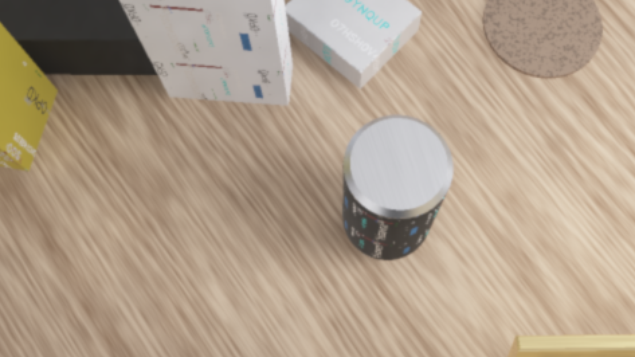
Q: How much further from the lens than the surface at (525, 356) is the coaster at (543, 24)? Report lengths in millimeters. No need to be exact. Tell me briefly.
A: About 263mm.
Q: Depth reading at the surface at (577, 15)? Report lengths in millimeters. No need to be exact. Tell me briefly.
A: Somewhere near 586mm.
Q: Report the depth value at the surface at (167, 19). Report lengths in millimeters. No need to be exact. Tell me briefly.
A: 463mm from the camera.
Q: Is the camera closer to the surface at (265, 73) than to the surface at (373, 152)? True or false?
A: False
